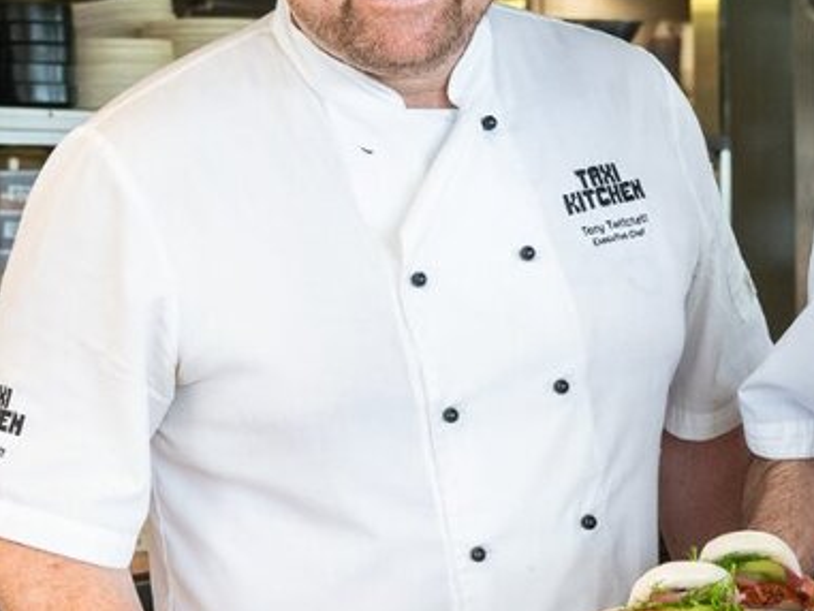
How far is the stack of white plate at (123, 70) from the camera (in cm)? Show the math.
Edge pixels: (73, 57), (175, 57)
Actual size ~ 23.8 cm
Size in pixels = 175 - 73 = 102 px
Focal length ~ 2050 px
Depth = focal length * actual size / size in pixels = 2050 * 23.8 / 102 = 478.3 cm
